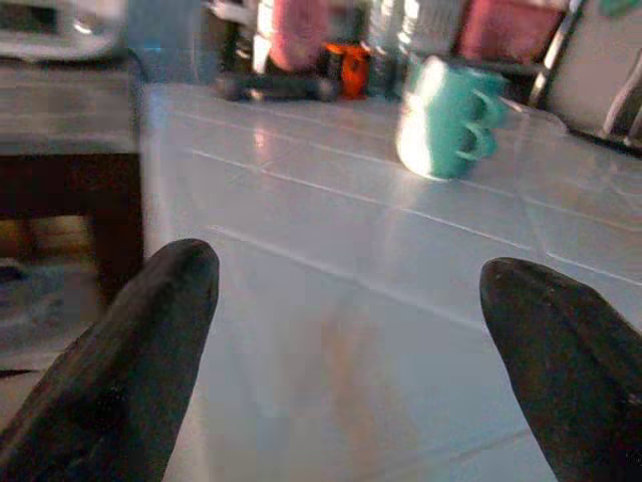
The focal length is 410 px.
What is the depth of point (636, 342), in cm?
6.4
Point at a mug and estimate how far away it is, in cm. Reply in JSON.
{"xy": [447, 115], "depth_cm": 32.2}
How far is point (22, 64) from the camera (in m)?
0.644
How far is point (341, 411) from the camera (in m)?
0.142
